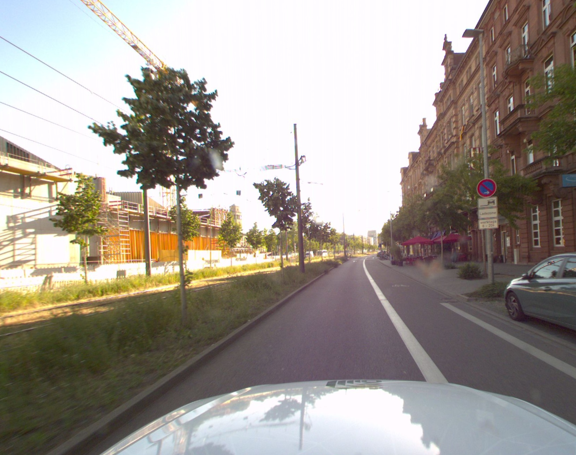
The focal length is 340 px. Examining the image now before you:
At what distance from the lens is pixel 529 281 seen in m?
5.94

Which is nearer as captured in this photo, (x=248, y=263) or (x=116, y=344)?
(x=116, y=344)

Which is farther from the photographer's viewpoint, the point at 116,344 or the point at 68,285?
the point at 68,285

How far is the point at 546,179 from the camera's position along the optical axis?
15562mm

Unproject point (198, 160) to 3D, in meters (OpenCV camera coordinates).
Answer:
(-1.65, -1.26, 7.15)

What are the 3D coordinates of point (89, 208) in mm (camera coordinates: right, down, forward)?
(-9374, -844, 18811)

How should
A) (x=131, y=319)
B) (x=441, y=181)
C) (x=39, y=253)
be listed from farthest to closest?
(x=39, y=253), (x=441, y=181), (x=131, y=319)

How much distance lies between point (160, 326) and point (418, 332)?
192 inches

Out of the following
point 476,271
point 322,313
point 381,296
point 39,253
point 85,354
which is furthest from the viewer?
point 39,253

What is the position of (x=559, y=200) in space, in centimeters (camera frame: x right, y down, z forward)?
(1502, -155, 1654)

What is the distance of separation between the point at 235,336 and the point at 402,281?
13.3 metres

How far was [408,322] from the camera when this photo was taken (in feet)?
23.5

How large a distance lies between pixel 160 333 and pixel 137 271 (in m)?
18.5

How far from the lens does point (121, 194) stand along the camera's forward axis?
283ft

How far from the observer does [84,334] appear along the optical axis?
220 inches

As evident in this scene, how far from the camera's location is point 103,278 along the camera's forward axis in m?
21.1

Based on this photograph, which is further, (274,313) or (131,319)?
(274,313)

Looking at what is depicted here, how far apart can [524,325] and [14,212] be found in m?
41.1

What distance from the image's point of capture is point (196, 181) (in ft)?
25.9

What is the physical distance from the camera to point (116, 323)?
20.8 feet

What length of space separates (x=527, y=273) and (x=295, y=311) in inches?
224

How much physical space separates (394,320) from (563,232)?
15.5 m

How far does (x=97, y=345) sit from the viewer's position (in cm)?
486
